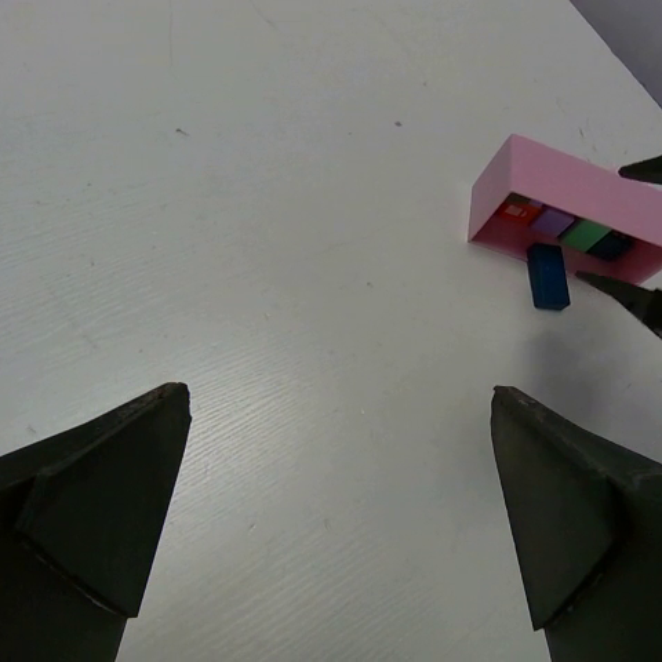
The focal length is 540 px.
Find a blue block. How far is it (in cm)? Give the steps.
Pixel: (542, 255)
Edge pixels: (542, 245), (553, 309)
Apparent size = √((553 − 542)² + (309 − 245)²) = 65 px
Real size ≈ 6.1 cm
Depth = focal length × real size / apparent size = 540 × 6.1 / 65 = 50.7 cm
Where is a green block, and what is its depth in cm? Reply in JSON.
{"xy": [585, 233], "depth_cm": 46.9}
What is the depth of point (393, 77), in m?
0.551
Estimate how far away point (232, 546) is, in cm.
33.2
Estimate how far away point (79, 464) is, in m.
0.093
